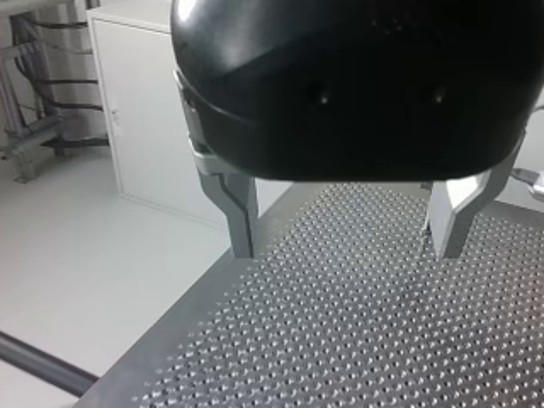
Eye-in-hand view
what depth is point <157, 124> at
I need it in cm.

About 182.3 centimetres from the camera.

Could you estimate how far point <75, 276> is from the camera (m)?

Around 1.753 metres.

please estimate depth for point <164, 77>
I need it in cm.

About 170.3 centimetres from the camera.

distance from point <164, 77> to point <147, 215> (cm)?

About 58.0 centimetres, straight-line.

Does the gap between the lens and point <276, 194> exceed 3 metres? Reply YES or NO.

NO

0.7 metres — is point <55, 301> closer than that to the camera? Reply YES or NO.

NO

